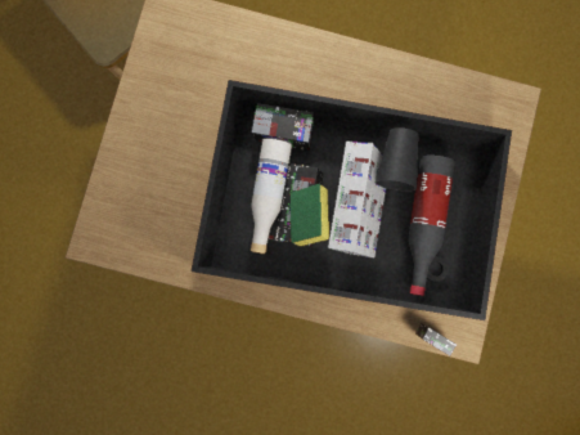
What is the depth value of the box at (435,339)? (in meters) 0.999 metres
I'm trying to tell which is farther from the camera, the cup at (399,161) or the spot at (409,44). the spot at (409,44)
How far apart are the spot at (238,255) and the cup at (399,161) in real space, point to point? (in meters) 0.415 metres
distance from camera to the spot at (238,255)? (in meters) 1.127 metres
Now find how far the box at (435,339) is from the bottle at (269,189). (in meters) 0.460 metres
